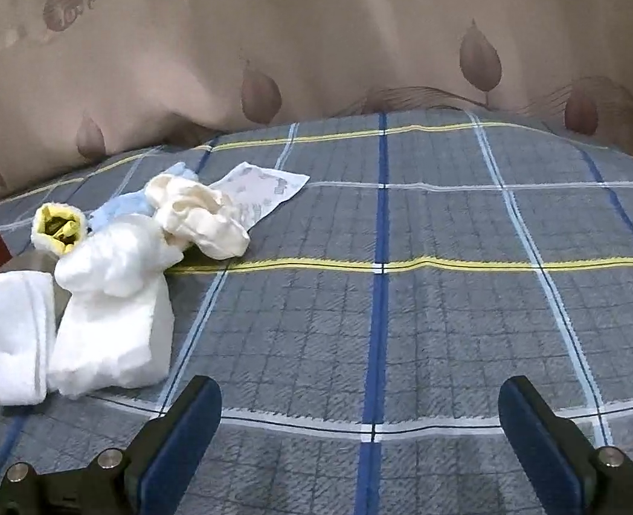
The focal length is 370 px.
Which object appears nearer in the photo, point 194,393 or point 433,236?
point 194,393

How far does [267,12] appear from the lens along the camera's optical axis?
0.344m

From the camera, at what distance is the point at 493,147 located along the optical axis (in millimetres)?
329

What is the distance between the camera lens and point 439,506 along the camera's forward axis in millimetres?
107

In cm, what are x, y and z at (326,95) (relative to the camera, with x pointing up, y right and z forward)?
(19.5, 0.8, 41.9)

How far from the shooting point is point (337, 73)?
0.396 metres

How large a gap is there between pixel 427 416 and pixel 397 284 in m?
0.088

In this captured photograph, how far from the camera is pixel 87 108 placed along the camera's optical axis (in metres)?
0.446

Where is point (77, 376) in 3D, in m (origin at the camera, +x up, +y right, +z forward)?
(-0.059, -0.127, 0.158)

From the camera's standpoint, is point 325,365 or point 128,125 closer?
point 325,365

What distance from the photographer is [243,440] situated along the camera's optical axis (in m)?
0.144

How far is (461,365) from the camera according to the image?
0.159 m

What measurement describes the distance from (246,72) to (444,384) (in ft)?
1.310

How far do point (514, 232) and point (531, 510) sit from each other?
0.191m

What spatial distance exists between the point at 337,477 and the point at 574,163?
340mm

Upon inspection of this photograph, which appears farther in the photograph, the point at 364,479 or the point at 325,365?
the point at 325,365

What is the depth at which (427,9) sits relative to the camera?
339 mm
